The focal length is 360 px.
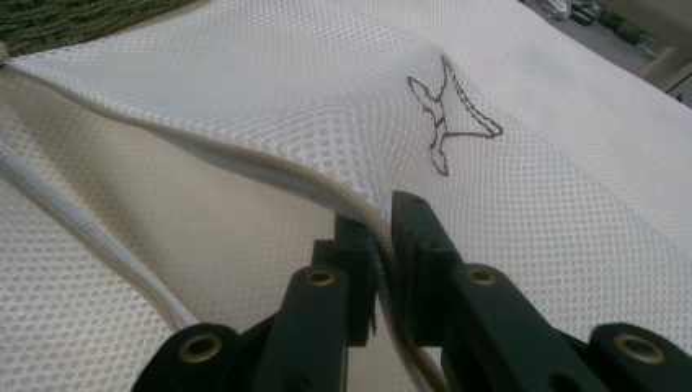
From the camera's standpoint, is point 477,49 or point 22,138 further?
point 477,49

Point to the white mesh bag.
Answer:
(523,188)

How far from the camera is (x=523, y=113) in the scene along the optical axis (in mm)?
279

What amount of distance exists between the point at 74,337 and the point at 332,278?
0.11m

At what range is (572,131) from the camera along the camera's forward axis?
0.918 feet

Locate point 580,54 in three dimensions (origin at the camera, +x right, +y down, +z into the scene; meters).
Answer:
(0.226, -0.136, 0.339)

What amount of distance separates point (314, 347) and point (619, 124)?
34.9cm

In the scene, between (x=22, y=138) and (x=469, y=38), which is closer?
(x=22, y=138)

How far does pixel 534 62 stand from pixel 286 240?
0.28 metres

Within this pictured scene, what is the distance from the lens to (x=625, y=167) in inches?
10.70

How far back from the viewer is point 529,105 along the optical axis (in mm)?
286

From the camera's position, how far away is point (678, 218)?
0.837ft

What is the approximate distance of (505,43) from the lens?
32.2 cm

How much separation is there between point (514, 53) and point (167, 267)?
1.061ft

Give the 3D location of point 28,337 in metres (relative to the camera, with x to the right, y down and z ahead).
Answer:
(-0.102, 0.046, 0.114)

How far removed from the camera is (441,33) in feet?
1.01

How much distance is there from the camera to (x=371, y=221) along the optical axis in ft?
0.30

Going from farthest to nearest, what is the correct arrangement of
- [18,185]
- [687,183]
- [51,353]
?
[687,183], [18,185], [51,353]
